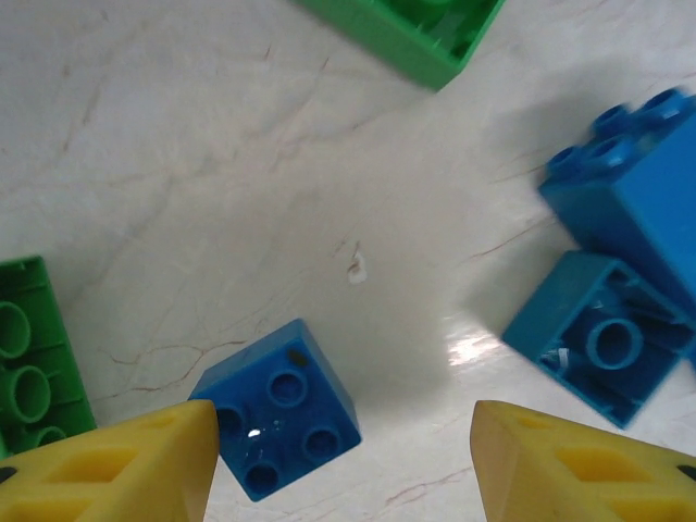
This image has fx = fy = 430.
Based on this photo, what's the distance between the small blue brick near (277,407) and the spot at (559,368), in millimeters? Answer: They're about 74 mm apart.
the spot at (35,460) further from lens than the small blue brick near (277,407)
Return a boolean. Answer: False
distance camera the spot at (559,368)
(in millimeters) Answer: It's roughly 112 mm from the lens.
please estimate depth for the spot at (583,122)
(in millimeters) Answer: The camera is 118 mm from the spot at (583,122).
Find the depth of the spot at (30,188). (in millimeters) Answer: Somewhere near 109 mm.
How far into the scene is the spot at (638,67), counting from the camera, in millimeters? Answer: 117 mm.
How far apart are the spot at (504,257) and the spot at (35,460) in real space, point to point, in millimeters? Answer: They're about 114 mm apart.
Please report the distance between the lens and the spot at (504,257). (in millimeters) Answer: Depth: 121 mm.
